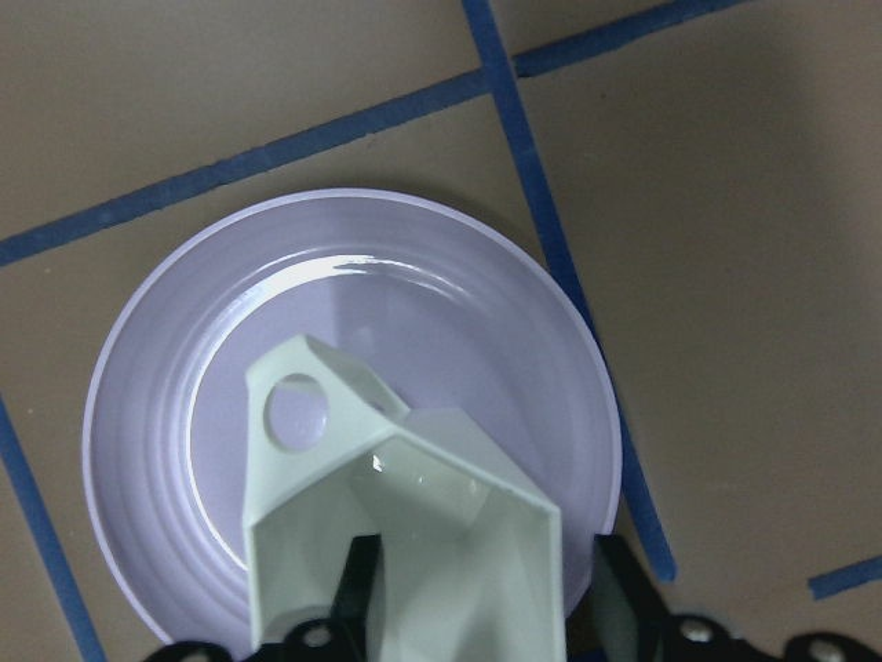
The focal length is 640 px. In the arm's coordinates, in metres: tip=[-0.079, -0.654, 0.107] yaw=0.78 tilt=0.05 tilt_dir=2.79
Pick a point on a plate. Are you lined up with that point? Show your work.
Plate: at (396, 279)
Spot straight below the gripper: (480, 458)
Offset right in the picture ≈ -0.033 m
Offset up in the picture ≈ 0.073 m
Picture right, in the arm's axes = (cos(yaw), sin(yaw)) = (cos(0.78), sin(0.78)) = (0.711, 0.703)
Picture up, in the arm's axes = (-sin(yaw), cos(yaw)) = (-0.703, 0.711)
Move = offset right * picture right + offset up * picture up = -0.033 * (0.711, 0.703) + 0.073 * (-0.703, 0.711) = (-0.075, 0.029) m
Goal = tip + move = (-0.079, -0.654) + (-0.075, 0.029) = (-0.154, -0.625) m
Length of the move = sqrt((-0.075)^2 + 0.029^2) = 0.080 m
Lined up (within 0.02 m)? 0.080 >= 0.02, so no
